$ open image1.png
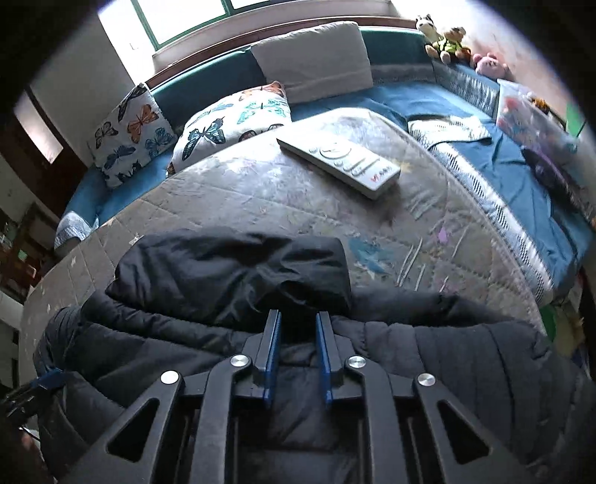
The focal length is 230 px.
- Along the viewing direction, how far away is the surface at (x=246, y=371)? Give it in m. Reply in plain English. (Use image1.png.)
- Estimated at 0.072 m.
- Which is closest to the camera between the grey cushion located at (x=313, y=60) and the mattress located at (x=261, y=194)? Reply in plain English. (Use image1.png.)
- The mattress, it seems.
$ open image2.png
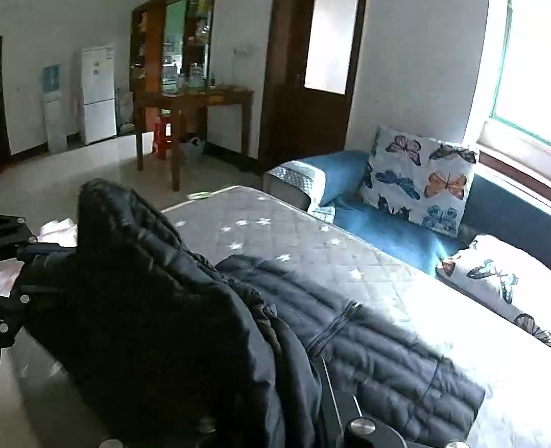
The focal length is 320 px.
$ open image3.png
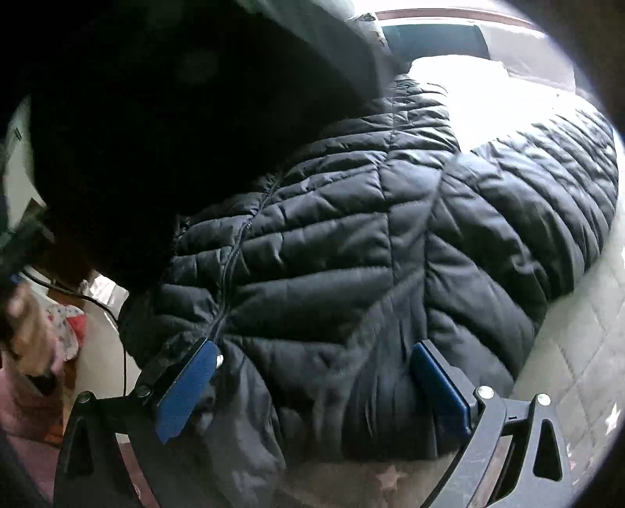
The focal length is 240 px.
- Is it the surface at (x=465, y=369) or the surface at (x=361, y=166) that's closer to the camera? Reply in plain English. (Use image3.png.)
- Going with the surface at (x=465, y=369).
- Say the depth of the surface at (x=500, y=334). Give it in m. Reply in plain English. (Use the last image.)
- 0.083 m from the camera.
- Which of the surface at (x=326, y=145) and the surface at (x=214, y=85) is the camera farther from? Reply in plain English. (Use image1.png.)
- The surface at (x=214, y=85) lies farther out.
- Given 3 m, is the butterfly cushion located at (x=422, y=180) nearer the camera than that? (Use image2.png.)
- yes
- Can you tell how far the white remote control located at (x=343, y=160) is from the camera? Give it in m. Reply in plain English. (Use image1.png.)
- Depth: 0.186 m.
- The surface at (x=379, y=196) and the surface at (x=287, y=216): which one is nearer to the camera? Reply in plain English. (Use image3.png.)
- The surface at (x=379, y=196), I think.
